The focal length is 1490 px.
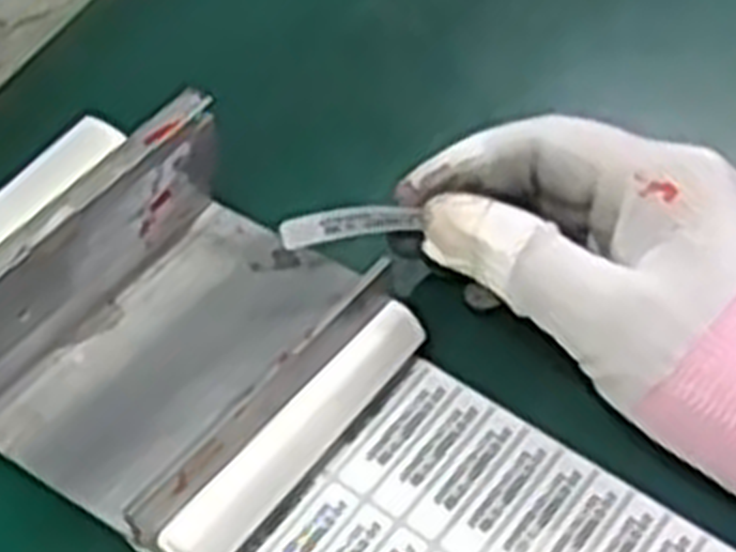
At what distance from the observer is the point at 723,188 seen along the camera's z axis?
1.330 feet

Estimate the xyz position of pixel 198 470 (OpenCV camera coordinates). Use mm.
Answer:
(-46, 53, 400)

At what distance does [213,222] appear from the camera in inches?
18.90

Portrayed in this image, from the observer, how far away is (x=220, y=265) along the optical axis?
467mm

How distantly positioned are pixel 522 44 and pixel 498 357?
0.146m

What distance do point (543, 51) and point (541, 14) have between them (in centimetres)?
2.0

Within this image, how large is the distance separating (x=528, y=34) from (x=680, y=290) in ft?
0.610

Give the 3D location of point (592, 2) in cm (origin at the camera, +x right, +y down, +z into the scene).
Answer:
(8.3, -10.1, 56.6)

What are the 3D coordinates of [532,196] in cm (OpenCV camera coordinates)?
(4.7, -2.3, 43.3)

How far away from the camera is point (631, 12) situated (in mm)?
562

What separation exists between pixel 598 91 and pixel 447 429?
0.514 ft

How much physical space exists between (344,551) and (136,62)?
0.197 m

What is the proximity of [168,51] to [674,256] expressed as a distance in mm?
210

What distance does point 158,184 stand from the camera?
44.8cm

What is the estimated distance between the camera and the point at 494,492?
0.433 m

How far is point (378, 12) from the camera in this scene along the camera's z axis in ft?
1.825

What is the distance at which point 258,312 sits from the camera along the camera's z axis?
1.481 ft

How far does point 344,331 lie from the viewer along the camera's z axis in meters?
0.433
